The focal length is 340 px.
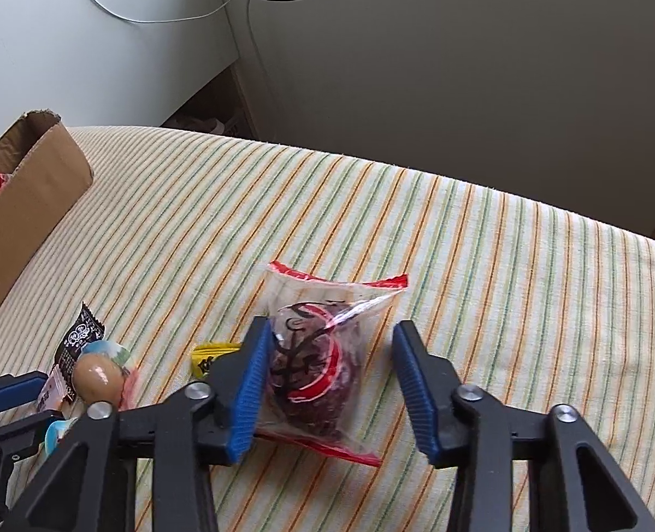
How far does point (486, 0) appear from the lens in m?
0.32

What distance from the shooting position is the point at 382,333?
0.13 metres

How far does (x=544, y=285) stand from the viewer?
12.9cm

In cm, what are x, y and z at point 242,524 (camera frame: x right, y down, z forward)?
(-3.2, 10.0, 9.8)

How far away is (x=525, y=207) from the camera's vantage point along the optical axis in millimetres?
151

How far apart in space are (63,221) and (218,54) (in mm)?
508

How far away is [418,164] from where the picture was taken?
2.066 feet

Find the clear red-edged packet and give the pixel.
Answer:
(322,362)

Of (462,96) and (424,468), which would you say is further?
(462,96)

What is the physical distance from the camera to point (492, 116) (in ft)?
1.53

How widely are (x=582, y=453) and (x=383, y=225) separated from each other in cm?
12.8

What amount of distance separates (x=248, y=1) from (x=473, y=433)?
67.0 centimetres

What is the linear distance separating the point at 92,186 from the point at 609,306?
35.3 cm

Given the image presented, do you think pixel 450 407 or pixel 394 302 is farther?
pixel 394 302

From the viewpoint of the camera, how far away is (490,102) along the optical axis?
448mm

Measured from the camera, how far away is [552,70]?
0.35 m

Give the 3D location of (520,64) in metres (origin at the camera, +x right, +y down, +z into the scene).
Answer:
(0.287, -0.292, 0.371)

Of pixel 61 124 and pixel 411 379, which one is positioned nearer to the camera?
pixel 411 379
